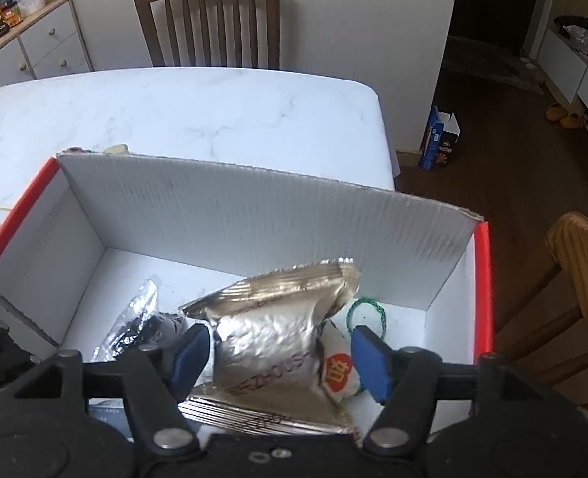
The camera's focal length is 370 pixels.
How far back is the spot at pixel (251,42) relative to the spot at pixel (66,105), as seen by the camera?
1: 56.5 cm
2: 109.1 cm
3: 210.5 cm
1
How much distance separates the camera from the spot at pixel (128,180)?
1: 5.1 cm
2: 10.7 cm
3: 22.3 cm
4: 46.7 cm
3
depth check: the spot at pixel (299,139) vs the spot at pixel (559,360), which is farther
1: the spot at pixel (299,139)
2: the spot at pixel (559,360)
2
